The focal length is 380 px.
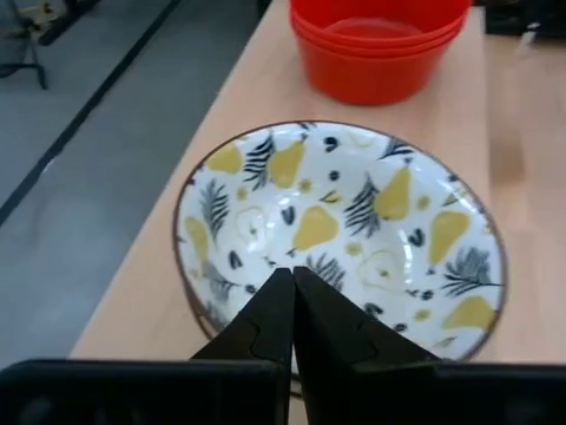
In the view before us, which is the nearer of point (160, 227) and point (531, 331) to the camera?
point (160, 227)

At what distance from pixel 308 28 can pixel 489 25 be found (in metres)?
0.49

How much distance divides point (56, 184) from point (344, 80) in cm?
174.5

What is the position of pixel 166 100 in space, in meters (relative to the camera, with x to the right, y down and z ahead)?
(-0.612, -0.586, 1.975)

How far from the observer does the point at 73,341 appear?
1.23 metres

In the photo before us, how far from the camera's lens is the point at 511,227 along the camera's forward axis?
1.300 ft

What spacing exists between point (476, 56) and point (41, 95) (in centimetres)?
237.5

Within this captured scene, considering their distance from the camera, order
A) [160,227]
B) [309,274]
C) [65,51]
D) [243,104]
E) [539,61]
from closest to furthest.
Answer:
[309,274] → [160,227] → [243,104] → [539,61] → [65,51]

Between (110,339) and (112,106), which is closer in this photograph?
(110,339)

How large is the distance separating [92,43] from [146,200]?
145.7 centimetres

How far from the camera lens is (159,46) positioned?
2306 mm

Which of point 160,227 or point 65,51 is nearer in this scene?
point 160,227

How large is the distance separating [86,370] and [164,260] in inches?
7.39

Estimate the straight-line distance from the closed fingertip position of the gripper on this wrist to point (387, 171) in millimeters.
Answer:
96

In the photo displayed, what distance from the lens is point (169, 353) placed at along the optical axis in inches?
7.17

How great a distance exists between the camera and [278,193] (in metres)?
0.19

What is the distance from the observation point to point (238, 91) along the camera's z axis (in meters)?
0.30

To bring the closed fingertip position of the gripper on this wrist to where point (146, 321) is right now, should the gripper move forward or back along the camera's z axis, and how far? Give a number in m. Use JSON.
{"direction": "forward", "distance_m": 0.082}

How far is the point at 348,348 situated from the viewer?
62mm

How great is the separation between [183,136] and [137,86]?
1.768 feet

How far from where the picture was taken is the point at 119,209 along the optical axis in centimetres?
155.4

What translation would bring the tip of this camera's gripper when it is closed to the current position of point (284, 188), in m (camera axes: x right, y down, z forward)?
(-0.002, -0.032, 0.081)

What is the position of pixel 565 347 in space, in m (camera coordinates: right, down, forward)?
(0.230, 0.110, 0.323)

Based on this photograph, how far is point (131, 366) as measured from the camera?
3.3 cm

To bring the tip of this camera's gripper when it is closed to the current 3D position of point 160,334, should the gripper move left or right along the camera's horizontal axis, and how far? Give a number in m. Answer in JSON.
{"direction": "left", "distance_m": 0.064}

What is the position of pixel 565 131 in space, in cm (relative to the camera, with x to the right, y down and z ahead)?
(33.5, -9.6, 47.4)

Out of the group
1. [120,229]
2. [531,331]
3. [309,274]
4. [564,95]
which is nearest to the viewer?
[309,274]
